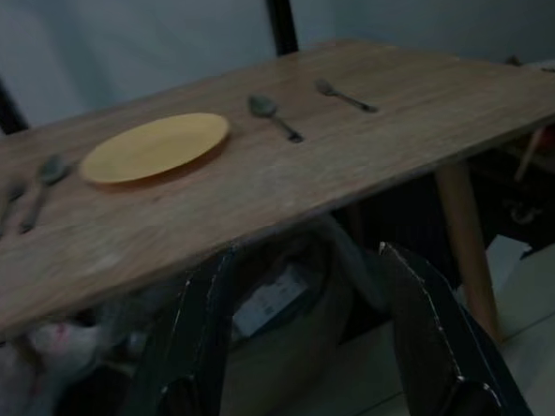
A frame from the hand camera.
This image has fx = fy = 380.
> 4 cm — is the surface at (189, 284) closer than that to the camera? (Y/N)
N
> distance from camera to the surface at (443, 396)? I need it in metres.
about 0.069 m
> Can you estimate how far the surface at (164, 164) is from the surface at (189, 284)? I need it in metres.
about 0.435 m
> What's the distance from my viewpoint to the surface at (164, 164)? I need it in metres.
about 0.495 m
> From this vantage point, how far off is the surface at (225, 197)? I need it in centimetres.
about 41.2 cm
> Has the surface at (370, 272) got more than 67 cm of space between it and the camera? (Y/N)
Y
